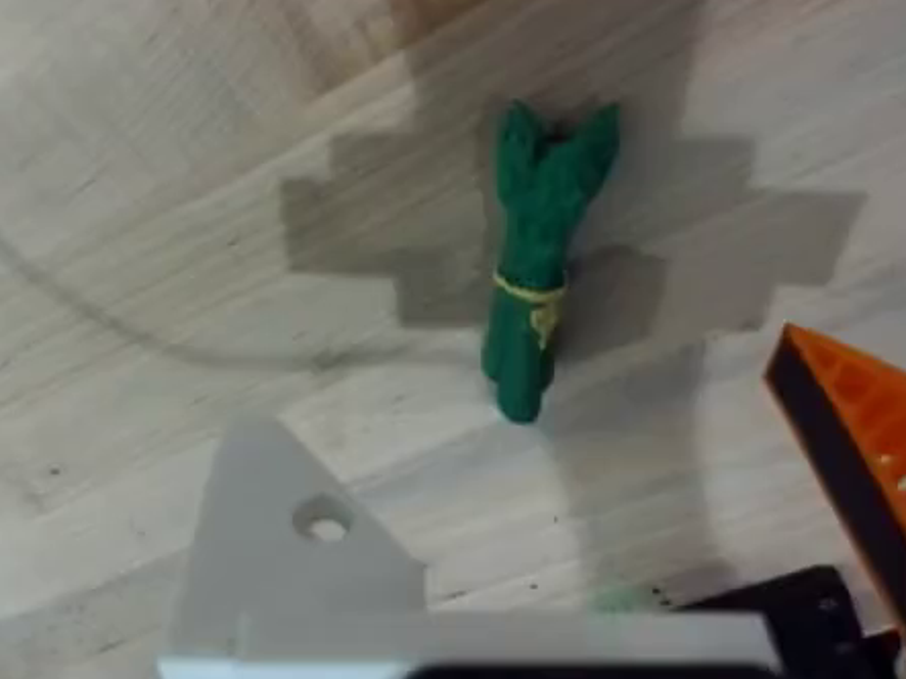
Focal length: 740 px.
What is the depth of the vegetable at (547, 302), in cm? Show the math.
Actual size ≈ 8.8 cm
Edge pixels: (541, 407), (558, 119)
Size in the image = √((558 - 541)² + (407 - 119)²) = 289 px
Distance = focal length × actual size / size in the image = 740 × 8.8 / 289 = 22.5 cm
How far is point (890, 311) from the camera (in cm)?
24.3
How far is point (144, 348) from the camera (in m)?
0.249
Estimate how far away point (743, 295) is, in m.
0.239
